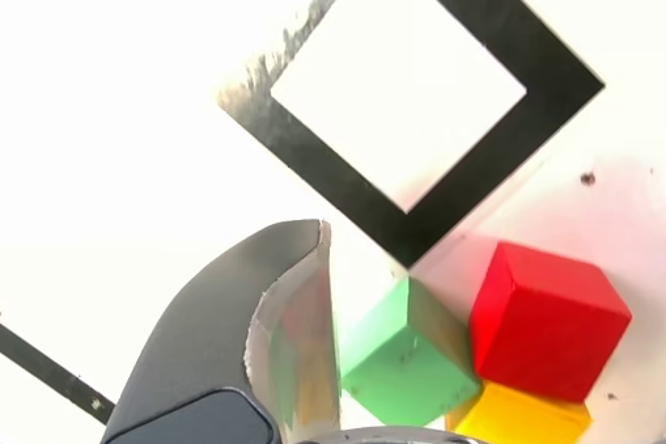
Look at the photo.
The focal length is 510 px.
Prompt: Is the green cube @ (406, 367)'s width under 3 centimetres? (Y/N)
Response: N

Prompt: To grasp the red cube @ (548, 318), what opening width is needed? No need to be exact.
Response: around 5 centimetres

